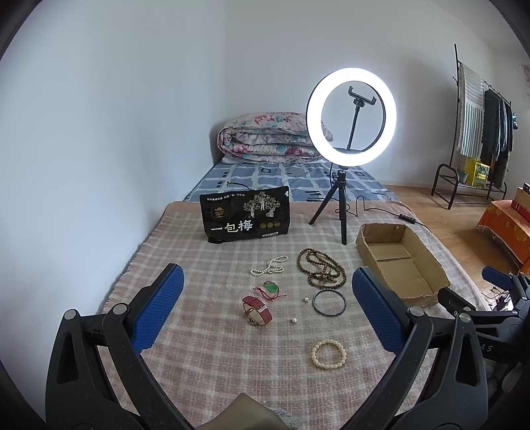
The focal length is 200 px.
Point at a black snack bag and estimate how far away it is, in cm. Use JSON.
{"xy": [234, 215], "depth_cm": 54.2}
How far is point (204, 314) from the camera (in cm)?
35.0
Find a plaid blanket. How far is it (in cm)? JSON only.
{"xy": [207, 357], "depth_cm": 26.8}
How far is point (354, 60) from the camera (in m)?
1.349
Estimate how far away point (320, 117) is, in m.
0.421
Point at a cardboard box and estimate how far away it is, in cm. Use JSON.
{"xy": [391, 250], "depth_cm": 49.4}
